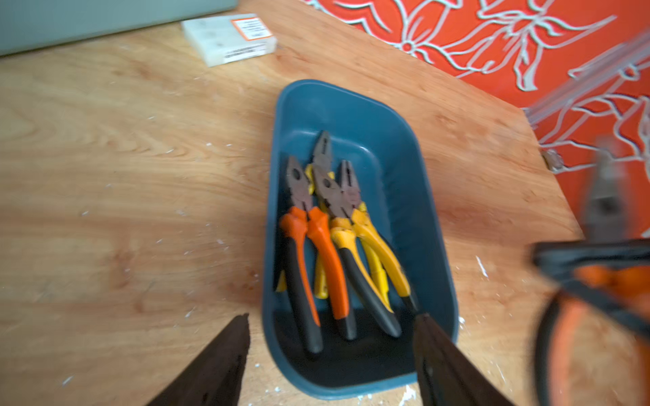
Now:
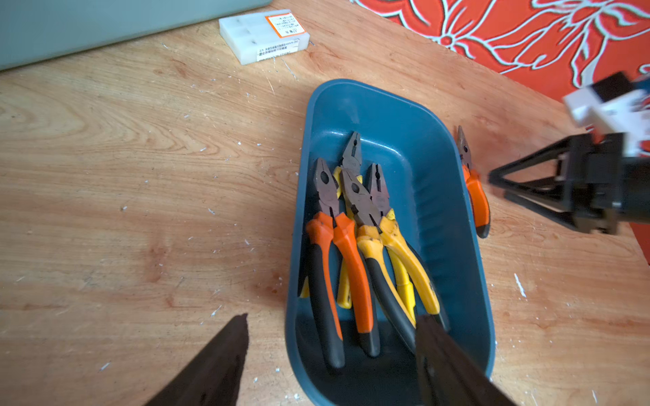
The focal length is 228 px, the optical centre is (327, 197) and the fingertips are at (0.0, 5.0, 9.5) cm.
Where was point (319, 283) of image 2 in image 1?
[294, 276]
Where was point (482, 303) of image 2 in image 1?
[447, 284]
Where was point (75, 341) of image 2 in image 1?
[31, 357]
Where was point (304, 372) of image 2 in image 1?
[287, 362]
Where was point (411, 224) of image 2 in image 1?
[381, 215]
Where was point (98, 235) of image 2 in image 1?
[54, 244]
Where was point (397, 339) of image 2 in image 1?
[372, 322]
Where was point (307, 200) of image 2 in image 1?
[279, 196]
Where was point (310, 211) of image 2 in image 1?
[284, 207]
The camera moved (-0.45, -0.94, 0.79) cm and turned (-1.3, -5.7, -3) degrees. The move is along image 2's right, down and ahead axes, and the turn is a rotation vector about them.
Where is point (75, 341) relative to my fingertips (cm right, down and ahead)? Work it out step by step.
Same point in image 1: (31, 357)
Lens distortion: small
Without the rotation = (31, 357) rotated by (1.3, 5.7, 3) degrees = (82, 319)
Parallax in y = 319 - 341 = -22 px
Pixels from centre = 319 - 197 = 122 px
Depth = (focal length * move down - pixels from centre * move ahead) / parallax = (228 * (-0.94) - 122 * 0.79) / (-22) = (-214.32 - 96.38) / (-22) = -310.7 / (-22) = 14.1 cm
Right of the camera: about -15.7 cm
Down from the camera: about 8.4 cm
Offset = (right, down, depth) - fingertips = (-15.7, 8.4, 14.1) - (0.0, 5.0, 9.5) = (-15.7, 3.4, 4.6) cm
Between the fingers? no
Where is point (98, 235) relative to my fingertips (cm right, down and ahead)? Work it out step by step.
Same point in image 1: (54, 244)
Lens distortion: small, but non-square pixels can throw off triangulation
Depth by eye: about 16.5 cm
Right of the camera = (x - centre x) * depth / focal length = (98 - 327) * 16.5 / 228 = -16.6 cm
Down from the camera = (y - centre y) * depth / focal length = (235 - 197) * 16.5 / 228 = 2.8 cm
Offset = (right, down, depth) - fingertips = (-16.6, 2.8, 16.5) - (0.0, 5.0, 9.5) = (-16.6, -2.2, 7.0) cm
Between the fingers? no
